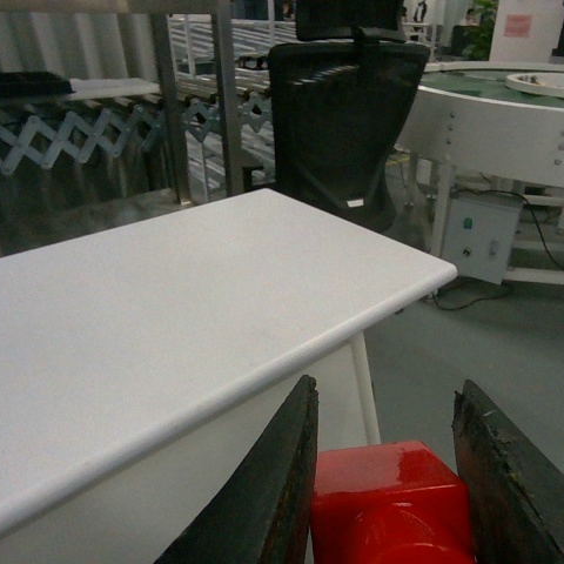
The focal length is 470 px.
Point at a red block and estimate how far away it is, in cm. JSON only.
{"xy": [389, 503], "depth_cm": 8.3}
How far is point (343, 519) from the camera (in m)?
0.083
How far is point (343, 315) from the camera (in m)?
0.596
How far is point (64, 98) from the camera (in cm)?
161.7
